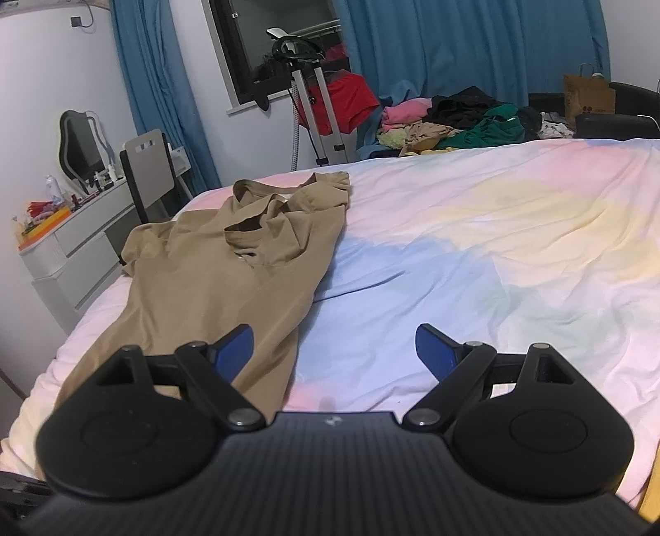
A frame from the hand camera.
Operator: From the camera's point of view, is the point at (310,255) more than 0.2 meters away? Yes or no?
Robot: yes
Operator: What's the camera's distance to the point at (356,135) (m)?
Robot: around 1.44 meters
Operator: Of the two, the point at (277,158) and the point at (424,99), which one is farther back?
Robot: the point at (277,158)
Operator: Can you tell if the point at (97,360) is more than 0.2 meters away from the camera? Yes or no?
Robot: yes
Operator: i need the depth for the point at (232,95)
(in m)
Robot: around 1.66 meters
